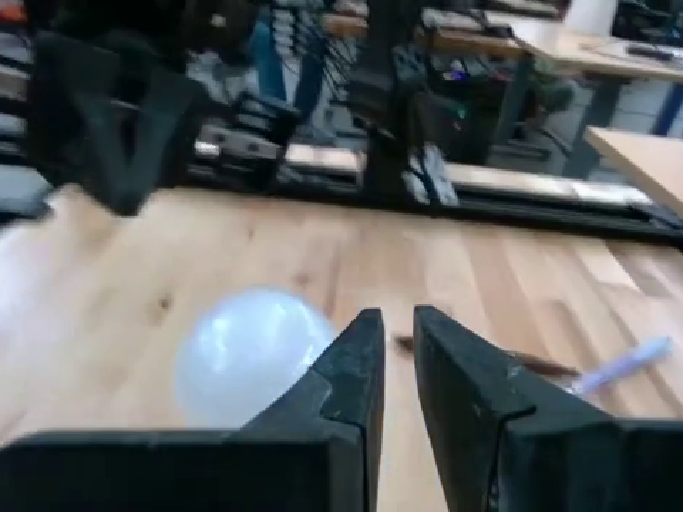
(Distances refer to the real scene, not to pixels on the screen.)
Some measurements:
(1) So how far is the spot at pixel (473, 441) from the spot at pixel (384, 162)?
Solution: About 18.7 inches.
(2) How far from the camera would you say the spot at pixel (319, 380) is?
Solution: About 2.7 inches.
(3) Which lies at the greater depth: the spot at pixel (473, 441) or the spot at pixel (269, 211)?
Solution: The spot at pixel (269, 211).
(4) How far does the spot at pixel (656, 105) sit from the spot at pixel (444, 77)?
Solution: About 64.0 inches.
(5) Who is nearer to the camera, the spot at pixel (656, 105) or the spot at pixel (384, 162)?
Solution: The spot at pixel (384, 162).
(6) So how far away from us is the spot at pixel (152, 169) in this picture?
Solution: About 7.0 inches.
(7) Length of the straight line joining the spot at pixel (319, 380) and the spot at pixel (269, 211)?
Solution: About 17.9 inches.
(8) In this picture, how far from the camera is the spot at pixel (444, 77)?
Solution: About 97.5 inches.
